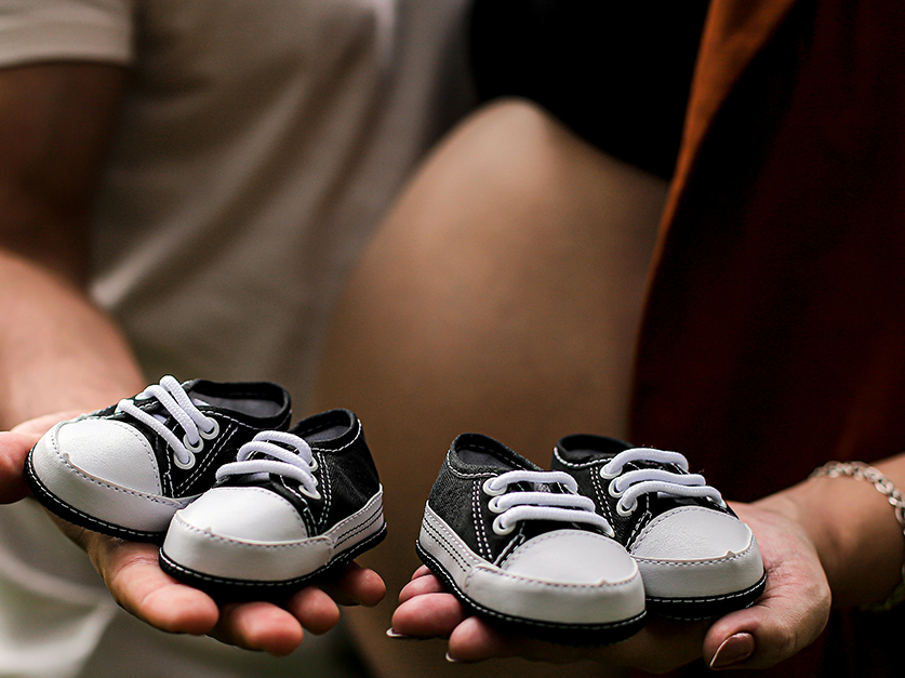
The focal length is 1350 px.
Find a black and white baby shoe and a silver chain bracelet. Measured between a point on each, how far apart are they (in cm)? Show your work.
Black and white baby shoe: pixel (149, 454), depth ≈ 50.1 cm
Silver chain bracelet: pixel (897, 513), depth ≈ 52.9 cm
Gap across the image ≈ 29.0 cm
Depth gap = 52.9 - 50.1 = 2.8 cm
Distance = √(gap across the image² + depth gap²) = √(29.0² + 2.8²) = 29.1 cm
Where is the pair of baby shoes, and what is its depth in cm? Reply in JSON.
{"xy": [216, 482], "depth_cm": 51.0}
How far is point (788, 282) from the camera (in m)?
0.576
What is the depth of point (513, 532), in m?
0.484
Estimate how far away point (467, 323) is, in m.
0.623
